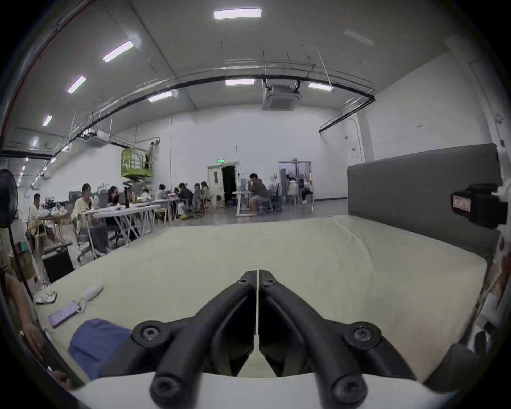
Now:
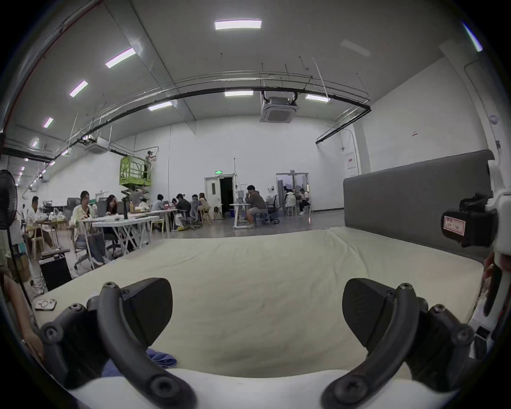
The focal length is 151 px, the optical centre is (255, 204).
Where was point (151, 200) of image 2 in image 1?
[153, 190]
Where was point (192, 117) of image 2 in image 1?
[193, 106]
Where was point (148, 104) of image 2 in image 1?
[148, 95]
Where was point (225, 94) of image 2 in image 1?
[226, 83]
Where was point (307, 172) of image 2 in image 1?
[310, 161]
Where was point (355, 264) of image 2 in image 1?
[359, 251]
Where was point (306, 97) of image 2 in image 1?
[309, 85]
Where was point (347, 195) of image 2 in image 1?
[350, 183]
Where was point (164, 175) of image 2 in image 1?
[165, 165]
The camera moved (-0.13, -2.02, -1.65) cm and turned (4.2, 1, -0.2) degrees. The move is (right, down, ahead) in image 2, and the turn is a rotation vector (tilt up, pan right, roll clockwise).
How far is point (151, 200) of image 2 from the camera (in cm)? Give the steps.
Match in image 1: (153, 190)
Lens distortion: too large to triangulate
Depth by eye ≈ 675.8 cm
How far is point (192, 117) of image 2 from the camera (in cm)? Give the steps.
Match in image 1: (193, 106)
Lens distortion: too large to triangulate
Depth by eye ≈ 634.8 cm
